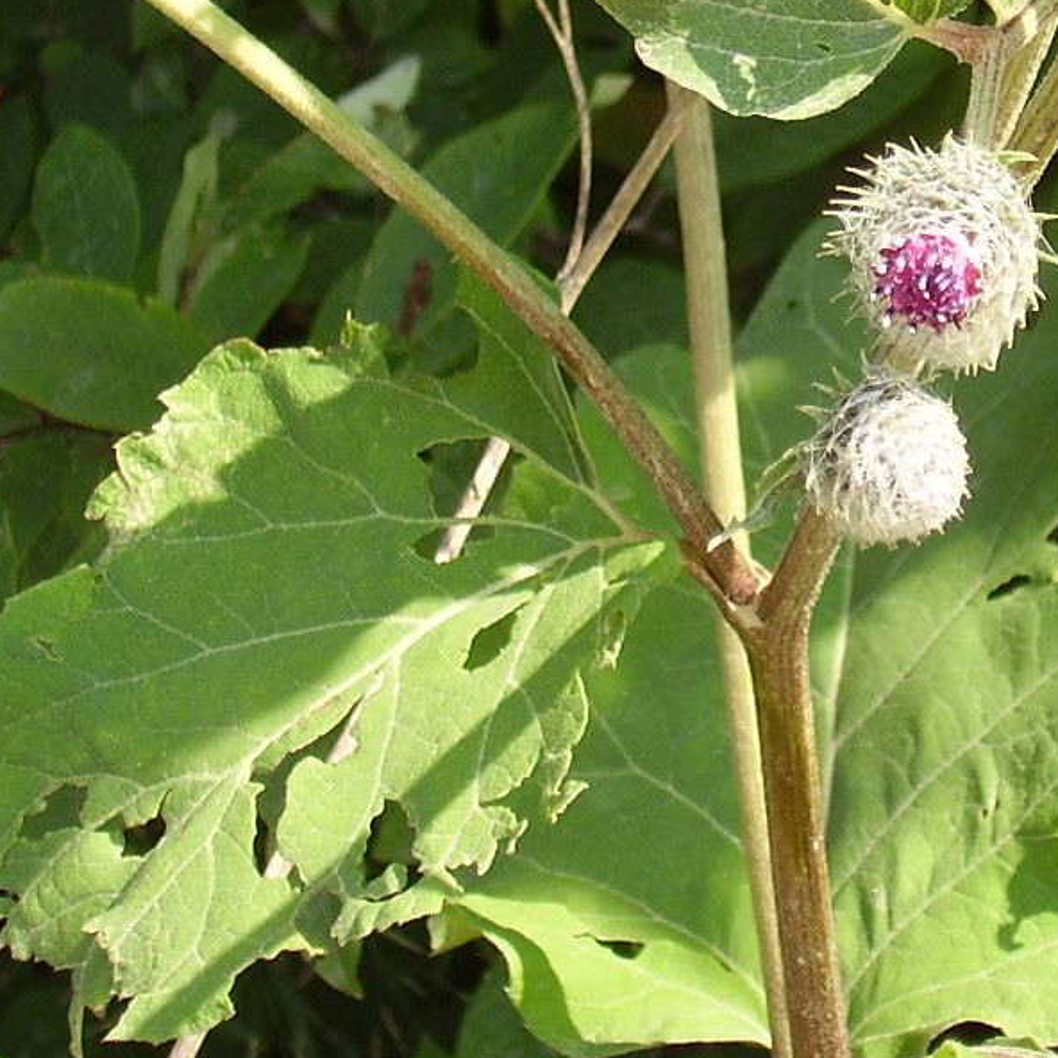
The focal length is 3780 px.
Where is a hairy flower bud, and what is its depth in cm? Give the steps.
Location: (939, 256)
Endpoints: (917, 147), (965, 372)
Apparent size = sqrt((965 - 917)**2 + (372 - 147)**2) = 230 px
Real size ~ 2.4 cm
Distance from the camera = focal length * real size / apparent size = 3780 * 2.4 / 230 = 39.4 cm
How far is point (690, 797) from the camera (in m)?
0.525
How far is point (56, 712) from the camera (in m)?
0.426
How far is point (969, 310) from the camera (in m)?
0.385
